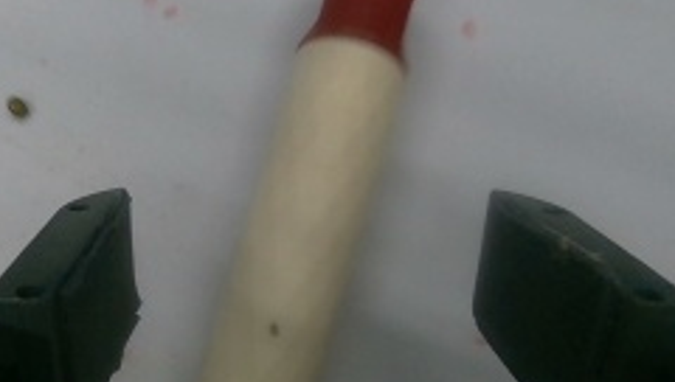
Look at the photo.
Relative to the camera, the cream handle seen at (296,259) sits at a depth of 11.8 cm.
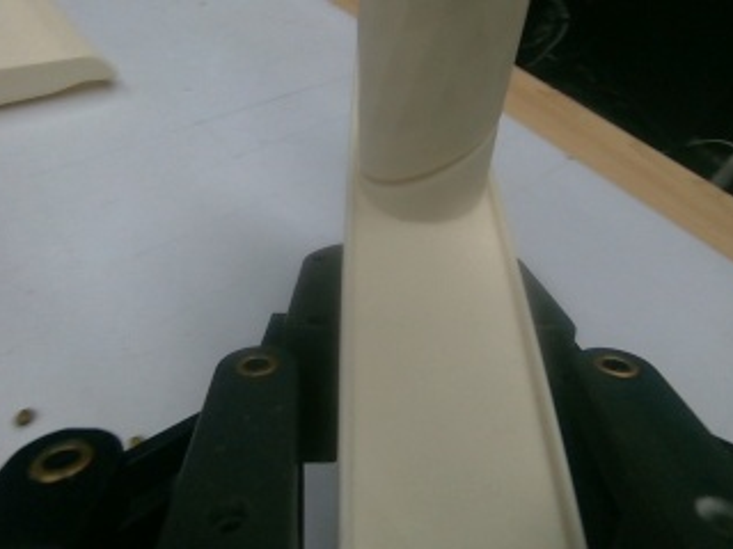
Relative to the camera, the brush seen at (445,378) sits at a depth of 7.4 cm.
